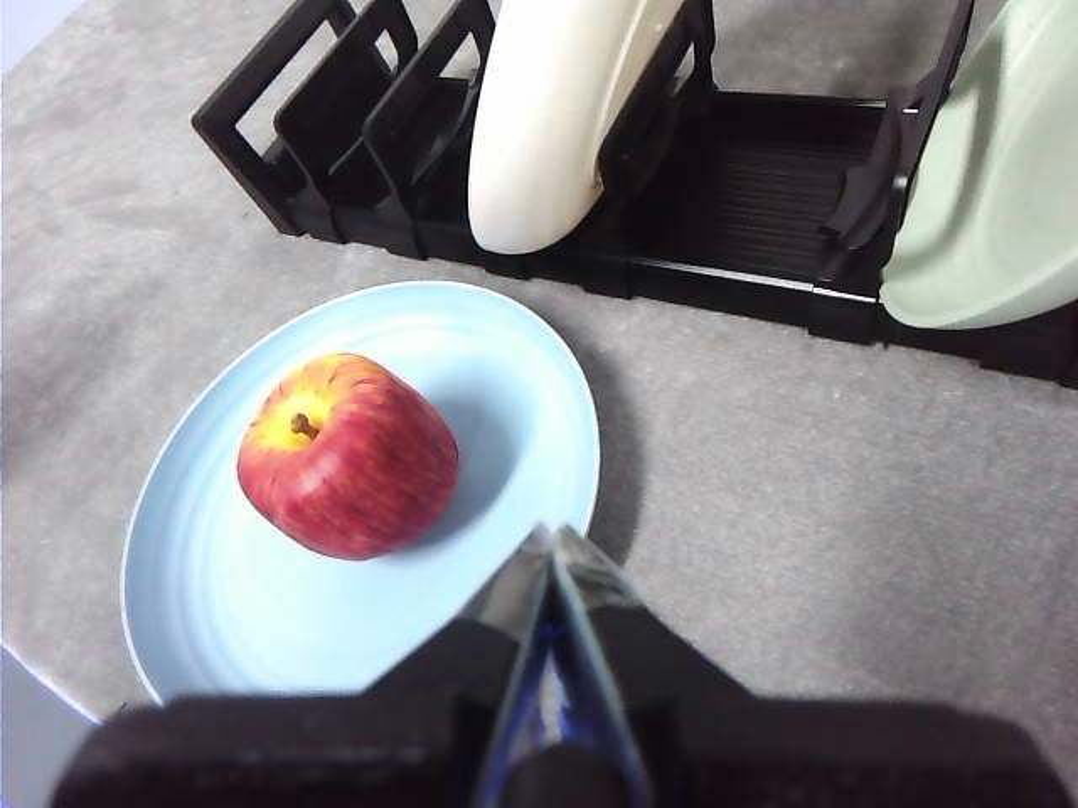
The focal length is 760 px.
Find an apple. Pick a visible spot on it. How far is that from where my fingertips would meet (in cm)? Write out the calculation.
Where the fingertips would meet: pixel (551, 547), depth ≈ 13.4 cm
Apple: pixel (346, 463), depth ≈ 24.8 cm
Ahead = object depth − fingertip depth = 24.8 − 13.4 = 11.4 cm
Right of the fingertips ≈ -6.7 cm
Down from the fingertips ≈ -0.6 cm
Distance = √(ahead² + right² + down²) = √(11.4² + (-6.7)² + (-0.6)²) = 13.2 cm
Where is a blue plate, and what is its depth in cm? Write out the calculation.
Pixel: (233, 610)
Edges: (128, 645), (558, 338)
Size in the image = √((558 − 128)² + (645 − 338)²) = 528 px
Physical size ≈ 20.1 cm
Distance from the camera = focal length × physical size / size in the image = 760 × 20.1 / 528 = 28.9 cm
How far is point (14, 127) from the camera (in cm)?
61.1
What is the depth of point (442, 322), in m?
0.345
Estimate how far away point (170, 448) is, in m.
0.334
